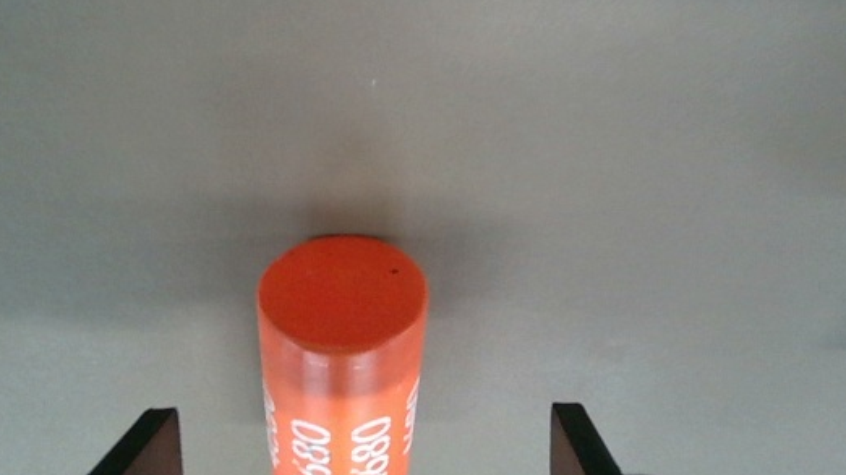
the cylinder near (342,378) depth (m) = 0.16
